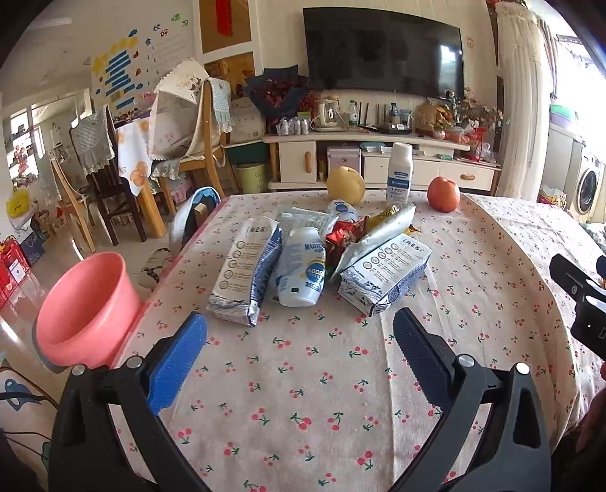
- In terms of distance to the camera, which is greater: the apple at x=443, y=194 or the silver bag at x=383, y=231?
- the apple
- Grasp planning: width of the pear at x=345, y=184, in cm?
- around 8.1 centimeters
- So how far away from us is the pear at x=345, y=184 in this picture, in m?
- around 0.438 meters
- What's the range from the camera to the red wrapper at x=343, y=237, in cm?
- around 27.0 centimeters
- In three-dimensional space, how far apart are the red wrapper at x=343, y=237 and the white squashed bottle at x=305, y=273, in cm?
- around 6.7 centimeters
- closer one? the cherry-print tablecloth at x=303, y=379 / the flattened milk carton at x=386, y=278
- the cherry-print tablecloth
